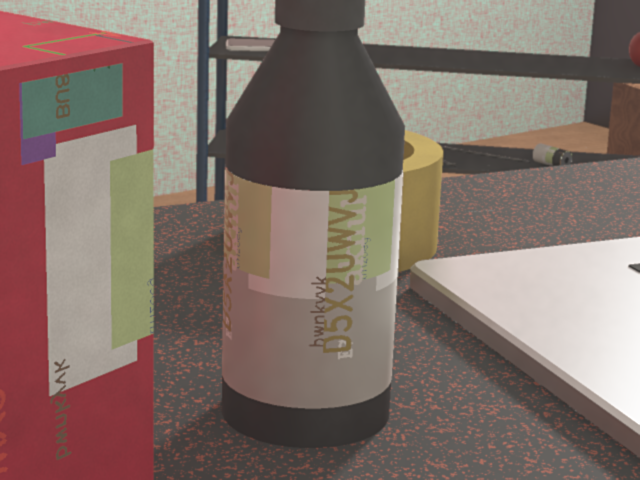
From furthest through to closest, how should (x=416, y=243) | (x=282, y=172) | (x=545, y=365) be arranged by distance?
(x=416, y=243) > (x=545, y=365) > (x=282, y=172)

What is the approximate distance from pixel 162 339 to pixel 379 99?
16.1cm

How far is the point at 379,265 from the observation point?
0.503 m

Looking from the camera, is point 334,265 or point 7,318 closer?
point 7,318

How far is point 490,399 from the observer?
55.7 centimetres

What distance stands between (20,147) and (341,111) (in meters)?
0.131

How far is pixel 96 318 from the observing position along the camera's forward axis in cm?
42.2

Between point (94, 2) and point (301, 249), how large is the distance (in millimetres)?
2947

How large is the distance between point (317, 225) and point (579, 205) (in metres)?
0.345

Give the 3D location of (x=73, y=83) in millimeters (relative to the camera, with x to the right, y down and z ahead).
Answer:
(-65, -41, 395)

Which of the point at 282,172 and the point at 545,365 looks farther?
the point at 545,365

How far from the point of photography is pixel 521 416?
0.544 m

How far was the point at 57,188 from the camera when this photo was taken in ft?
1.307

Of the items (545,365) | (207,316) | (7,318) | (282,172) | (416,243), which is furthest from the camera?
(416,243)

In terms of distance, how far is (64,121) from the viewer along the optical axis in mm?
395

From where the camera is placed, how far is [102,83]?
40.3 centimetres

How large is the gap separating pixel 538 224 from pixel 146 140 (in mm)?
382

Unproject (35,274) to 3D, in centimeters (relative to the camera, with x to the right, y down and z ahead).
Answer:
(-7.6, 0.9, 39.9)

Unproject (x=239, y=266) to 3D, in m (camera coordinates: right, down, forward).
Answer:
(-0.027, 0.009, 0.505)

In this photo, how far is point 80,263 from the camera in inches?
16.21

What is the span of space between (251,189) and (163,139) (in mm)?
3096

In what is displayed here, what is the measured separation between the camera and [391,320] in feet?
1.706
